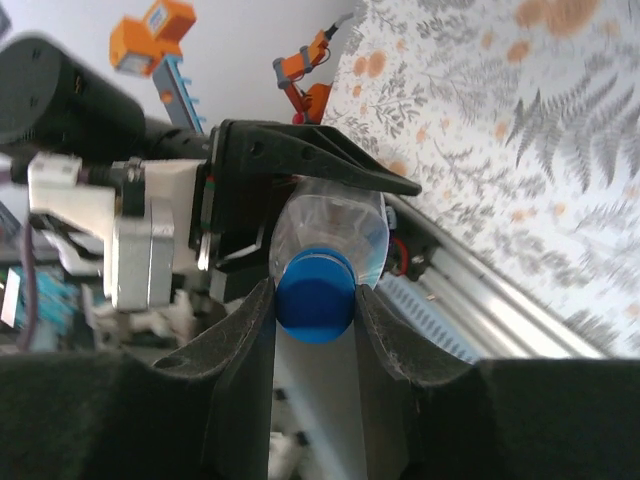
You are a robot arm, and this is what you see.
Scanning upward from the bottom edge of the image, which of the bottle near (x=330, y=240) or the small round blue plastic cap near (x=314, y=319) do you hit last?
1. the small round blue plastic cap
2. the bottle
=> 2
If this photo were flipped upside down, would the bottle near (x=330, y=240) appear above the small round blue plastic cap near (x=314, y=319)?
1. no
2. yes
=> 1
